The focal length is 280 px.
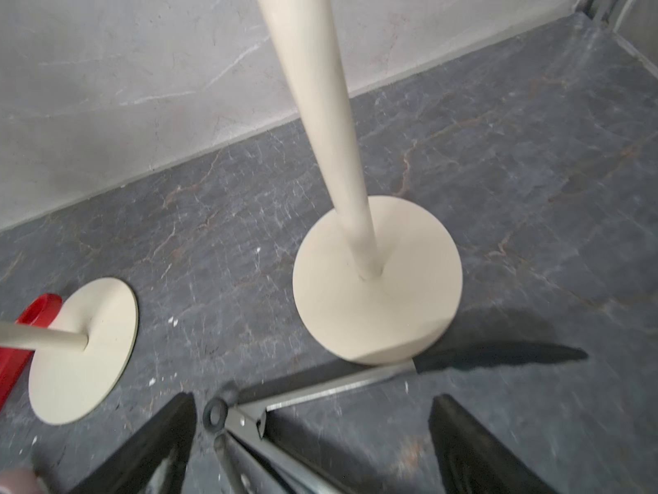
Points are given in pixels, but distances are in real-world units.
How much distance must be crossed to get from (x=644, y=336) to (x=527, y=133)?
166 mm

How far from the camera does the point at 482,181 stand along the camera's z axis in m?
0.25

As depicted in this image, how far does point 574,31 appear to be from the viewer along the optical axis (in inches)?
11.40

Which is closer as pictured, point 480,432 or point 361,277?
point 480,432

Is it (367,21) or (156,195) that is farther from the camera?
(156,195)

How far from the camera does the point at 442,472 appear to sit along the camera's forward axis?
88mm

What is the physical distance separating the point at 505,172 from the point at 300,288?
0.20 meters

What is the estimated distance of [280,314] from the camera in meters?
0.24

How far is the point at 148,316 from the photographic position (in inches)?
10.93

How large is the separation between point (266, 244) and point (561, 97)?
303 mm

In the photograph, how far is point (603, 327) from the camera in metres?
0.18

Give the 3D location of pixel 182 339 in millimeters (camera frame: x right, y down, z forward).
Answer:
(-140, 82, 257)

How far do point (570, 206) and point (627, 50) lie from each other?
16.7cm

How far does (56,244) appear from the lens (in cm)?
36.8

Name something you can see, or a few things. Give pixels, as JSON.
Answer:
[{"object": "hinge ring", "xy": [215, 413]}]

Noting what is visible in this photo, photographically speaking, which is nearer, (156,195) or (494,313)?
(494,313)

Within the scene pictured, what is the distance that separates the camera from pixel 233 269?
27.5 cm

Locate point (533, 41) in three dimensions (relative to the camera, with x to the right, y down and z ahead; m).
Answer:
(0.212, -0.198, 0.298)
